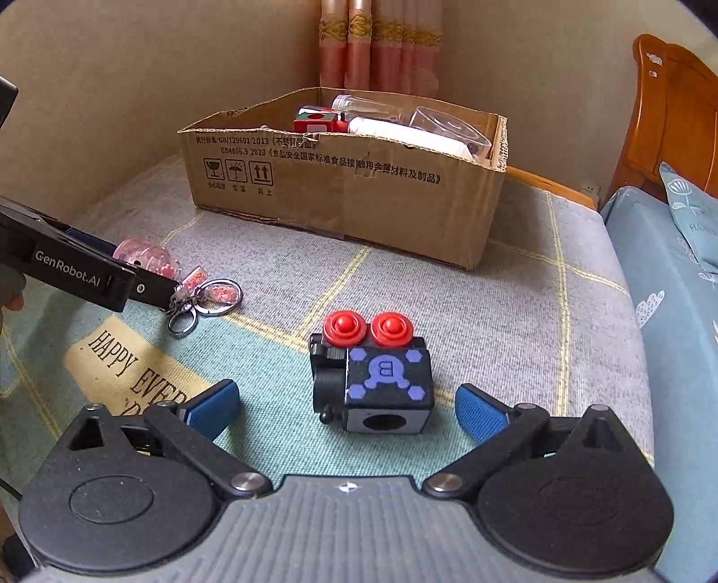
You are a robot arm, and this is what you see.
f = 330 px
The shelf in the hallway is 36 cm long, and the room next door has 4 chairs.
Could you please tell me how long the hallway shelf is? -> It is 36 cm long.
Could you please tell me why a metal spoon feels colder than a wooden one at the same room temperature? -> Metal conducts heat away from your hand faster than wood does.
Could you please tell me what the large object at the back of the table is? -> It is an open brown cardboard box with printed text and symbols on its side.
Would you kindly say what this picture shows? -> It shows a gripper facing a small black and purple object with two red round parts on a cloth-covered table, with a cardboard box of items behind it.
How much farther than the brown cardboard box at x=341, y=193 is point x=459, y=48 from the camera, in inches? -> 27.1 in
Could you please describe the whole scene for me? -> A table covered with a grey and teal patterned cloth holds a small black and purple object with red round parts on top, and an open cardboard box of items stands behind it. A second black gripper reaches in from the left, near some metal rings and clear and pink pieces. A bed with blue bedding and a wooden headboard is on the right, and a pink curtain hangs at the back.
